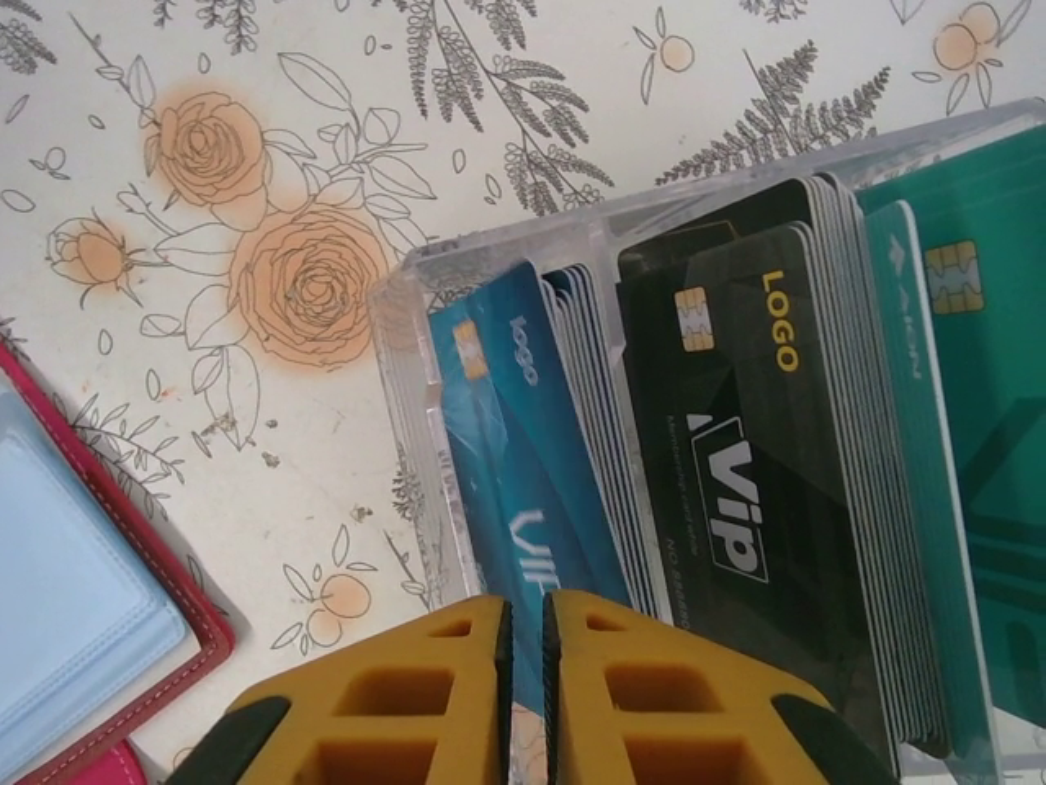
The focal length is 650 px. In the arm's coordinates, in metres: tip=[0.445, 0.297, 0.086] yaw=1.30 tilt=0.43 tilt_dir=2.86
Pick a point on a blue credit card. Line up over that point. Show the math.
Blue credit card: at (540, 527)
Going straight down, the gripper lands at: (527, 584)
Offset right in the picture ≈ 0.003 m
Offset up in the picture ≈ 0.009 m
Picture right, in the arm's axes = (cos(yaw), sin(yaw)) = (cos(1.30), sin(1.30)) = (0.267, 0.964)
Picture up, in the arm's axes = (-sin(yaw), cos(yaw)) = (-0.964, 0.267)
Move = offset right × picture right + offset up × picture up = 0.003 × (0.267, 0.964) + 0.009 × (-0.964, 0.267) = (-0.008, 0.005) m
Target = tip + move = (0.445, 0.297) + (-0.008, 0.005) = (0.437, 0.302) m
Distance to move = √((-0.008)² + 0.005²) = 0.009 m
Lined up before the move (within 0.02 m)? 0.009 < 0.02, so yes
